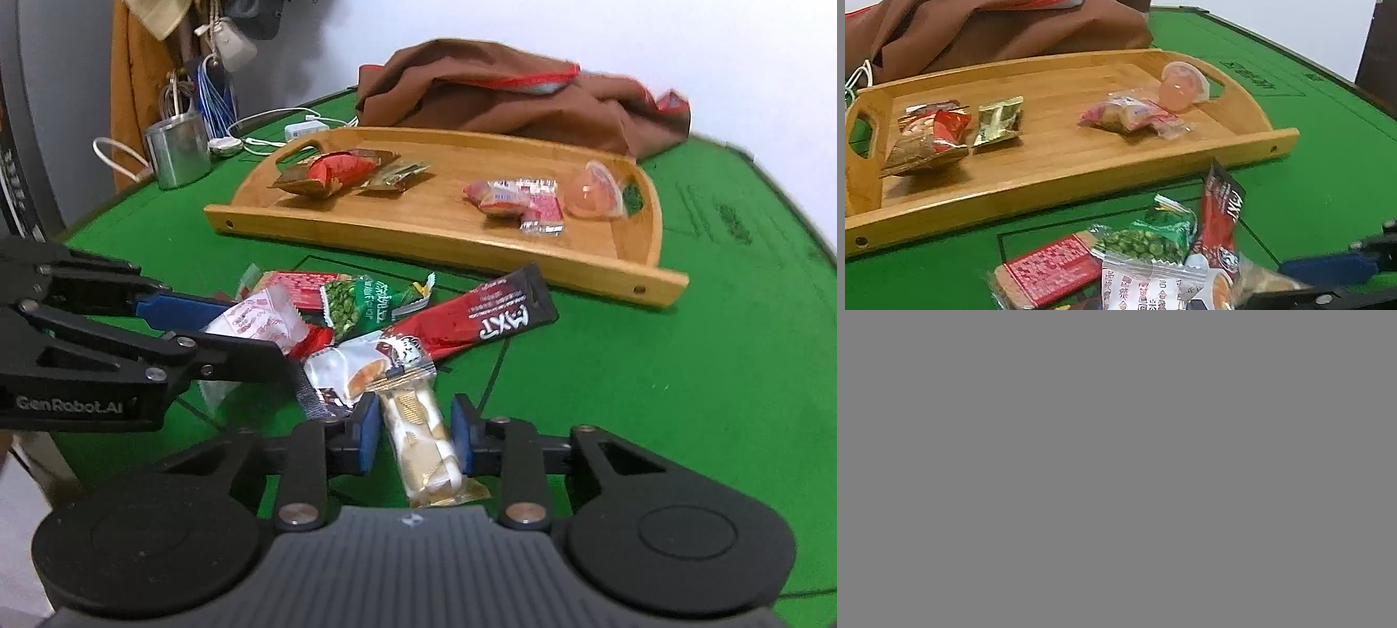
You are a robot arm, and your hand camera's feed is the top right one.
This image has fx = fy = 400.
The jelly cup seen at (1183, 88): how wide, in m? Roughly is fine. That'd be about 0.05 meters.
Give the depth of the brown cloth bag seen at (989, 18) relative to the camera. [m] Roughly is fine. 0.39 meters or so.
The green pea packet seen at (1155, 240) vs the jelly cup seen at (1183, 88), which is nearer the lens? Closer: the green pea packet
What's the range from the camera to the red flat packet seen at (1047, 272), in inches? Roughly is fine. It's about 8 inches away.
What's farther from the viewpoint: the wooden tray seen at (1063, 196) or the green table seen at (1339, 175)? It's the green table.
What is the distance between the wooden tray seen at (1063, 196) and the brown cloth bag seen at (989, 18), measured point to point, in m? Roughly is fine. 0.28 meters
